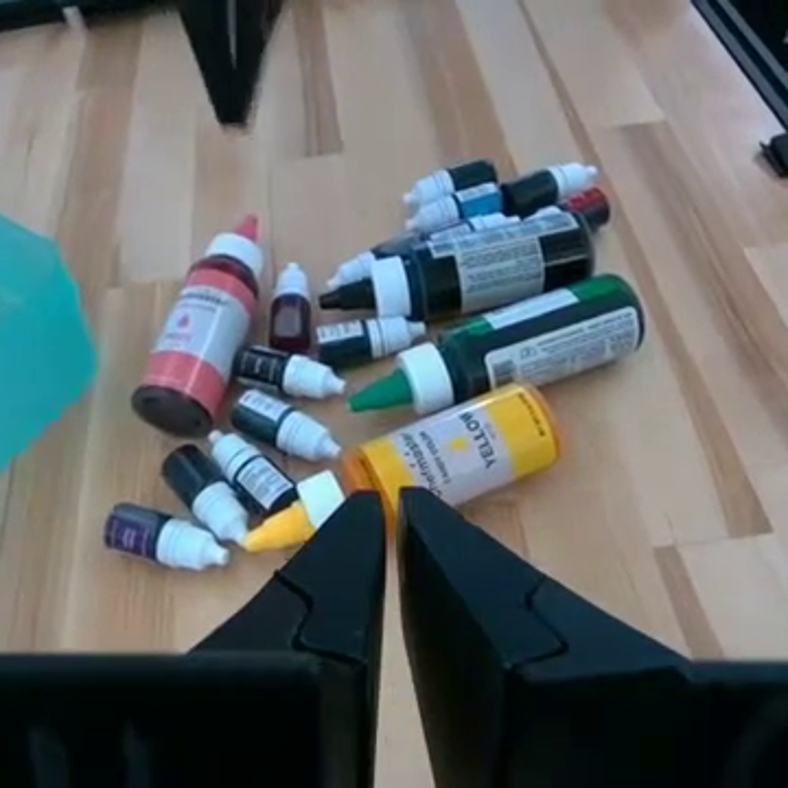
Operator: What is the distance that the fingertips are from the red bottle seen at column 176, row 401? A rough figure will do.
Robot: Approximately 19 centimetres
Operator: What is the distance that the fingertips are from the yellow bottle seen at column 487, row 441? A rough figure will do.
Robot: Approximately 15 centimetres
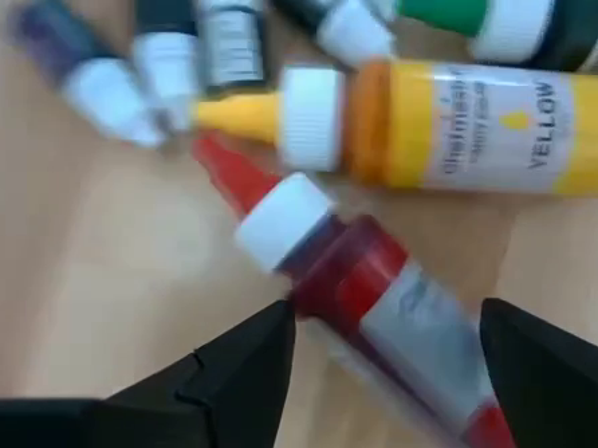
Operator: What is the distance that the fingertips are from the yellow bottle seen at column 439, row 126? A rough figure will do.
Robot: Approximately 5 centimetres
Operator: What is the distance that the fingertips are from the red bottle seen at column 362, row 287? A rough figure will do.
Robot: Approximately 1 centimetre
